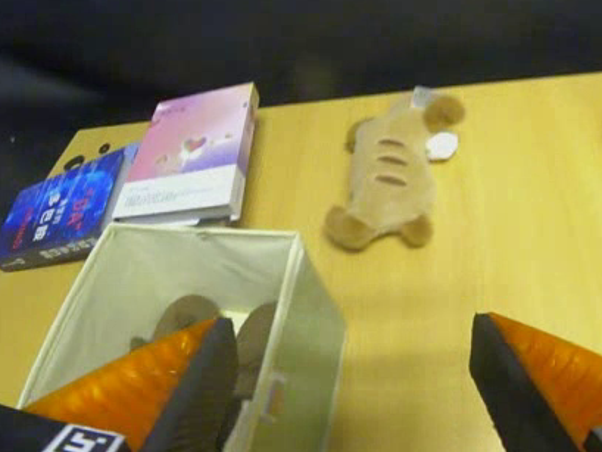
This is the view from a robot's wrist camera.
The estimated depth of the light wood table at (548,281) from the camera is 17.3 inches.
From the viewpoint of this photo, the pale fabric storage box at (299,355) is 13.8 inches away.
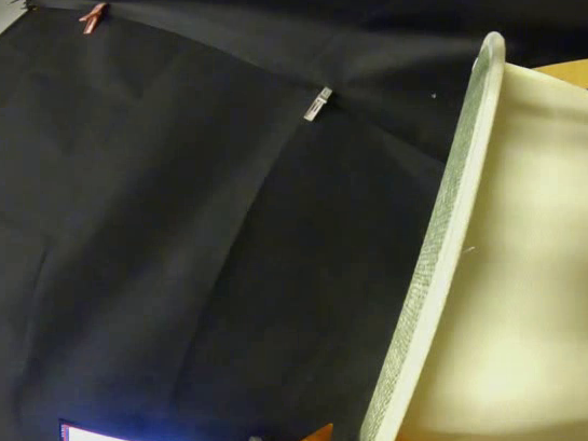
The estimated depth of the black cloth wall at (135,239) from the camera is 28.0 inches.
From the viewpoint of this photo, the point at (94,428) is 23.7 inches away.
